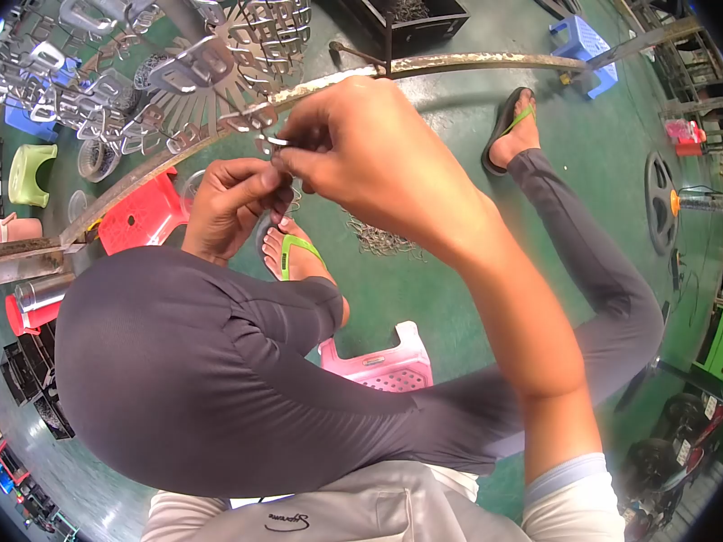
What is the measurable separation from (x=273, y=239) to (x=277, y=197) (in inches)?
12.03

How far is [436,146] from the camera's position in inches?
5.42

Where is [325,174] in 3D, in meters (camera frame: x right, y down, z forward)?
(-0.020, -0.054, 0.148)

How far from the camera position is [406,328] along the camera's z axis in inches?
23.99

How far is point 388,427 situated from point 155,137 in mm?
464

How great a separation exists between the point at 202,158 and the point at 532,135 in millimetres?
766

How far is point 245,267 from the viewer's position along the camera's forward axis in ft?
1.83

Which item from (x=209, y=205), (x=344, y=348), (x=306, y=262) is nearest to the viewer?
(x=209, y=205)

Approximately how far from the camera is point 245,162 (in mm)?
226

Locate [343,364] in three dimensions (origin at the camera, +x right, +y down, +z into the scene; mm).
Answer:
(-33, 181, 515)

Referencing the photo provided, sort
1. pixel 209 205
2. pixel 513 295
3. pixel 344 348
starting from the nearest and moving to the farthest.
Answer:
pixel 513 295, pixel 209 205, pixel 344 348

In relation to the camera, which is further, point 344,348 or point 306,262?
point 344,348

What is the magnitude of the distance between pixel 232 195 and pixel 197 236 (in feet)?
0.19

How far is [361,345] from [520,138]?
0.61m

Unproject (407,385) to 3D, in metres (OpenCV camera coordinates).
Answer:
(0.090, 0.224, 0.506)

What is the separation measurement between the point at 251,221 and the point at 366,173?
18.6 centimetres

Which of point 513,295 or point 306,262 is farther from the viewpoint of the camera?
point 306,262

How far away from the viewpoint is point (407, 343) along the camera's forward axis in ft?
1.77

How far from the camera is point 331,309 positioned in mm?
452

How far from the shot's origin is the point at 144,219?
442mm

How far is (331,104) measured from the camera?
128mm

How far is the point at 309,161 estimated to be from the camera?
6.26 inches

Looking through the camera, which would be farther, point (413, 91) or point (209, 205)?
point (413, 91)
